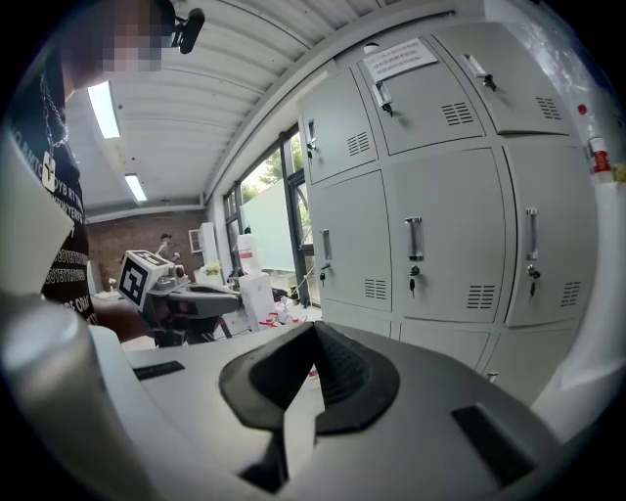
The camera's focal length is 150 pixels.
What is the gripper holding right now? The gripper does not appear to be holding anything.
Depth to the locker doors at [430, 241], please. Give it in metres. 0.31 m.
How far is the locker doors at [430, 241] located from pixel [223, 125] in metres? 2.65 m.
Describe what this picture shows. A wide-angle view from a gripper shows a room with grey metal lockers on the right, windows and clutter in the middle, and a person in a black top with white lettering on the left next to a device with a black and white marker.
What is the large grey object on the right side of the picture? It is a set of grey metal lockers with handles and keys in the locks.
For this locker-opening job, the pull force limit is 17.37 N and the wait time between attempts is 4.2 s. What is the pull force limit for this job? The pull force limit is 17.37 N.
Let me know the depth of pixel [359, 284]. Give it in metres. 0.47 m.
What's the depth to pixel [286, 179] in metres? 1.66 m.
